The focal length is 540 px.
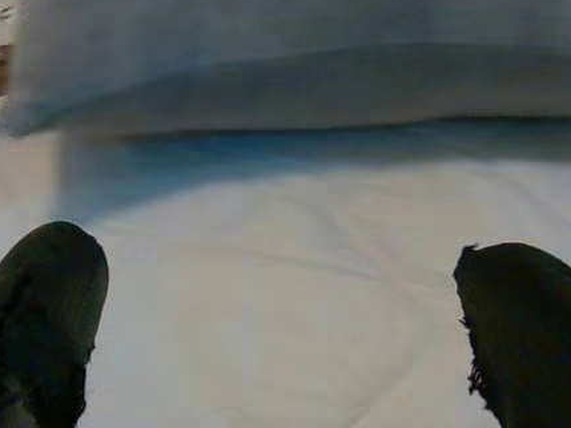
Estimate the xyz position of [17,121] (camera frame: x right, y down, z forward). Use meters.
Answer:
(-0.120, -0.041, 0.235)

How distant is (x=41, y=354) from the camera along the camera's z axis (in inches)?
2.70

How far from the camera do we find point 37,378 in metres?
0.067

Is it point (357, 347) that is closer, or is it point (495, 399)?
point (495, 399)

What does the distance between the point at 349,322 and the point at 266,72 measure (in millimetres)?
127

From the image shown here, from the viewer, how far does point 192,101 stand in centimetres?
25.4

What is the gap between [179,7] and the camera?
0.230m

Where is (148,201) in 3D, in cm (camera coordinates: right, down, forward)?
(-7.7, -0.7, 30.1)

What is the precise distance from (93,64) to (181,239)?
0.102m

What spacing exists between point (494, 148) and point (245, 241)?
0.614ft

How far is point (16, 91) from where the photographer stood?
231 mm

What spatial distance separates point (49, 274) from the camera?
7.8 cm

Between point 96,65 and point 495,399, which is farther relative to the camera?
point 96,65

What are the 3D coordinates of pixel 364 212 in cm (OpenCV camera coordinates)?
(4.5, -0.1, 32.1)

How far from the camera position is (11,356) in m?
0.063

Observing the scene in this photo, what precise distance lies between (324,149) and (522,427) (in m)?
0.274

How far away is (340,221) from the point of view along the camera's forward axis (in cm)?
31.4

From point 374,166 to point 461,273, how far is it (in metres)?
0.242

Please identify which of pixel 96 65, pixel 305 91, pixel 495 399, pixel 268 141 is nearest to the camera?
pixel 495 399

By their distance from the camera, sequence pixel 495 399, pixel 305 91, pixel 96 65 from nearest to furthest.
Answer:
pixel 495 399 < pixel 96 65 < pixel 305 91

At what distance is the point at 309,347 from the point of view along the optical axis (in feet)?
0.854

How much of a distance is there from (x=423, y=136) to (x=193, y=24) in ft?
0.630
